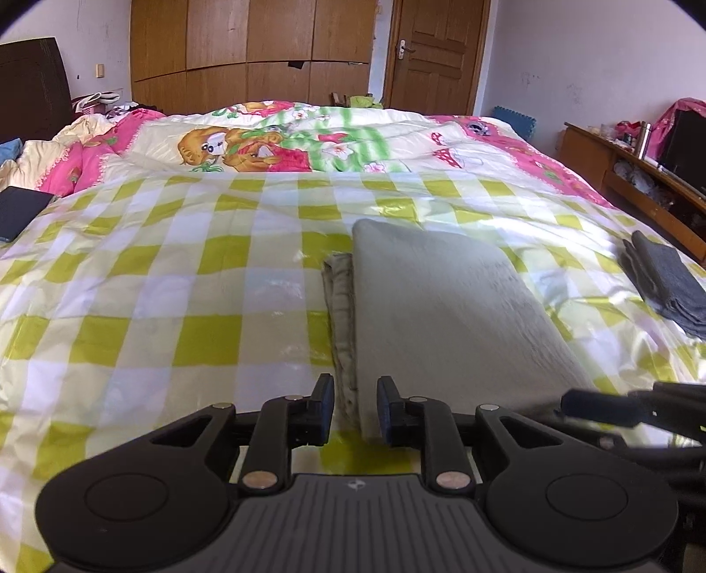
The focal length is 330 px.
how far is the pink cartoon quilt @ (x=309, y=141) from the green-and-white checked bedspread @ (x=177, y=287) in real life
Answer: approx 50.9 centimetres
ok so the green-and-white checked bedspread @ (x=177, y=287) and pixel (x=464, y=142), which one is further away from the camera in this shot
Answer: Looks like pixel (x=464, y=142).
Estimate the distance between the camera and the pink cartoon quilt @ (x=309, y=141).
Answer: I'd say 65.3 centimetres.
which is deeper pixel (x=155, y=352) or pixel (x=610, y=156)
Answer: Pixel (x=610, y=156) is more distant.
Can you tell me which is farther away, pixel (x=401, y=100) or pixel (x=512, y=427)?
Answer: Pixel (x=401, y=100) lies farther out.
